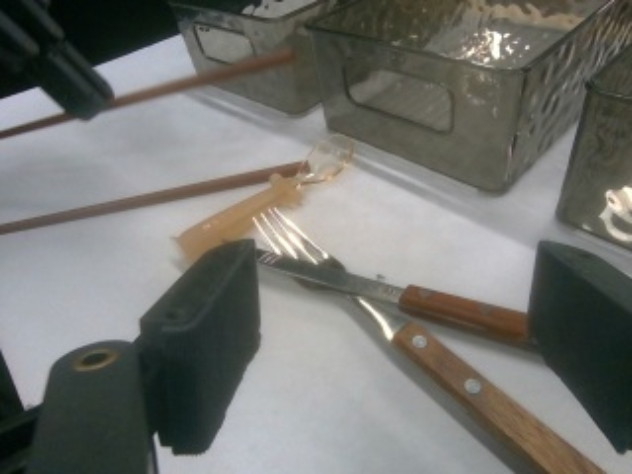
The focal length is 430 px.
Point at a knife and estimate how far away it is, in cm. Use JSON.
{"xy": [484, 320], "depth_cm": 18.3}
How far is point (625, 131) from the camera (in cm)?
17.9
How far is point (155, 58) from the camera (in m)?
0.480
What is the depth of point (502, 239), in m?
0.228
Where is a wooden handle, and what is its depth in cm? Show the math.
Pixel: (510, 423)
Edge pixels: (480, 425), (505, 394)
Size in pixels = sqrt((505 - 480)^2 + (425 - 394)^2) = 40 px
True size: about 1.4 cm
Distance = focal length * true size / size in pixels = 430 * 1.4 / 40 = 15.1 cm
